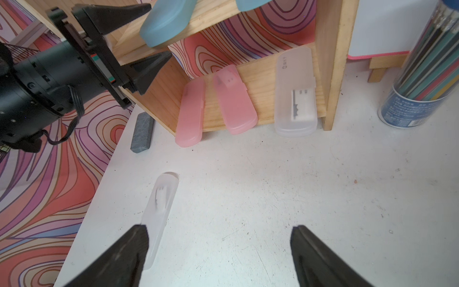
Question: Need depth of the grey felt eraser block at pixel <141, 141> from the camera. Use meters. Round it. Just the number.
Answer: 0.59

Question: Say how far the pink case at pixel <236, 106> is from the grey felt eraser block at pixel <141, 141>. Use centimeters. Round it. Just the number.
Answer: 39

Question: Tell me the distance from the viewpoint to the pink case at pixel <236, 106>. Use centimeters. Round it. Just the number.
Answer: 39

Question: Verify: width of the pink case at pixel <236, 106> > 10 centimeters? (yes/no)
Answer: No

